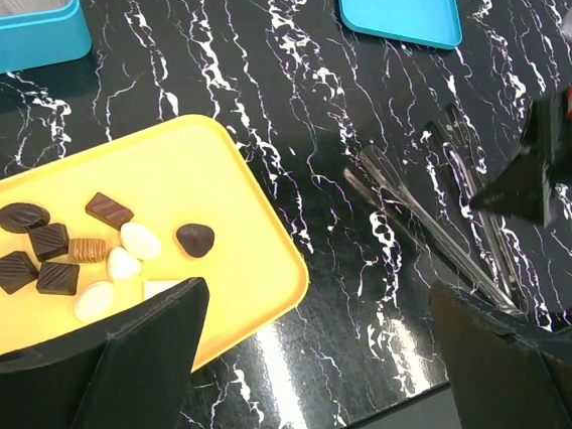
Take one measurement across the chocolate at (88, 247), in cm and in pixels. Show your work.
True size ≈ 2.1 cm
Opposite edges: (88, 238), (88, 263)
Size in pixels = 263 - 238 = 25 px
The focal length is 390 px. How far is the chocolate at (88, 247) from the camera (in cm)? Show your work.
Depth = focal length * true size / size in pixels = 390 * 2.1 / 25 = 32.8 cm
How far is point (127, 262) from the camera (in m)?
0.34
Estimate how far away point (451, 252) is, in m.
0.47
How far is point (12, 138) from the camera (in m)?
0.35
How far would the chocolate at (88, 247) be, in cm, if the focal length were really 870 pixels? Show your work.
Depth = focal length * true size / size in pixels = 870 * 2.1 / 25 = 73.1 cm
